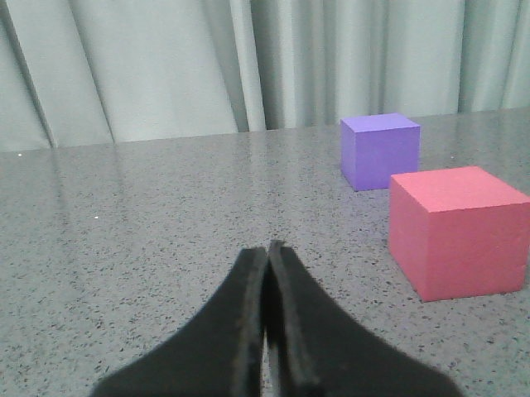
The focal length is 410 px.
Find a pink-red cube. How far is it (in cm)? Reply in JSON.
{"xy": [459, 239], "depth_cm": 22.6}
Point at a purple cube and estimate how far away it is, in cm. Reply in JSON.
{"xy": [379, 145], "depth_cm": 37.9}
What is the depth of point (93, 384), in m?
0.203
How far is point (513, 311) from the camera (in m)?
0.226
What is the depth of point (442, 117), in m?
0.626
